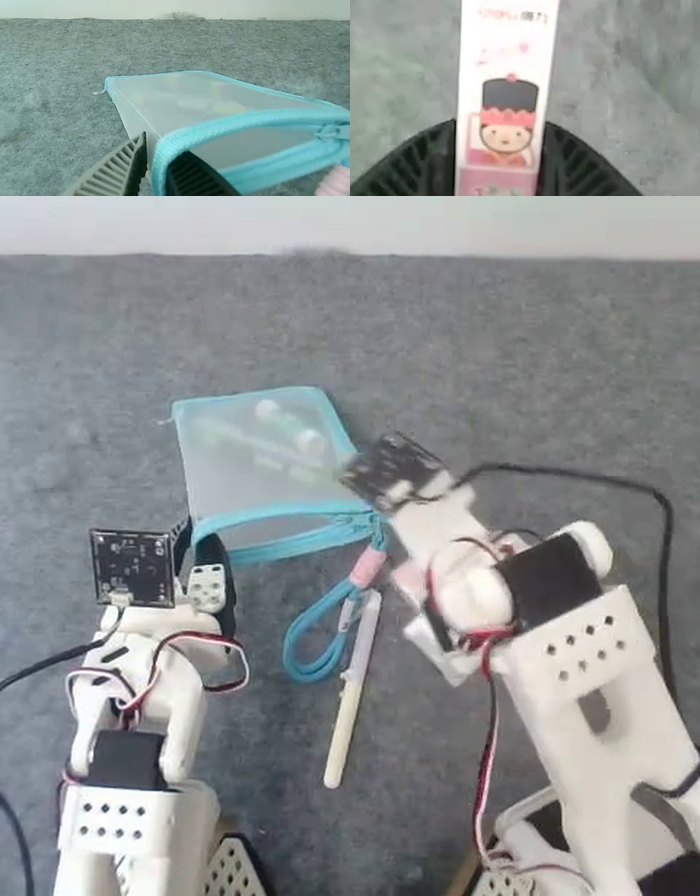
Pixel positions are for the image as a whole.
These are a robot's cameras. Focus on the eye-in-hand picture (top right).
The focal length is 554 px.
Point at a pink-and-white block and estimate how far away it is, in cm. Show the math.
Position in the image: (508, 52)
Opposite edges: (458, 81), (548, 88)
Apparent span = sqrt((548 - 458)**2 + (88 - 81)**2) = 90 px
Real span ~ 1.8 cm
Depth = focal length * real span / apparent span = 554 * 1.8 / 90 = 11.1 cm
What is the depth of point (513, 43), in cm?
10.5
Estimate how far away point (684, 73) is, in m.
0.24
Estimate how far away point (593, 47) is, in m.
0.23
